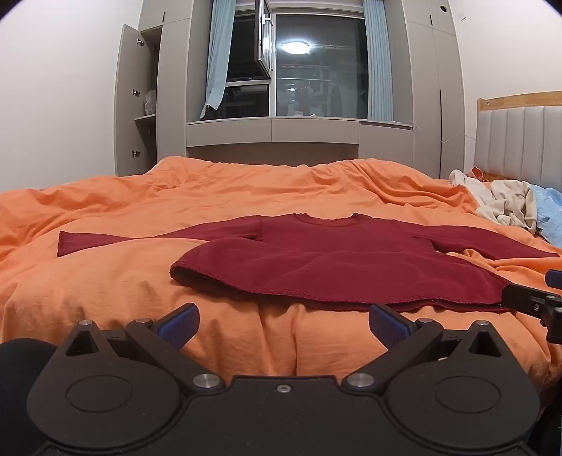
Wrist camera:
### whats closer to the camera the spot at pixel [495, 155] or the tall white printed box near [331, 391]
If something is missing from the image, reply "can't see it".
can't see it

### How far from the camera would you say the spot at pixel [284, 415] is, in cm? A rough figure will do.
5 centimeters

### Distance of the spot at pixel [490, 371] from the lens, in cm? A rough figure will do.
5 centimeters

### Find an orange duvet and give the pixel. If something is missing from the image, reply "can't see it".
[105, 281]

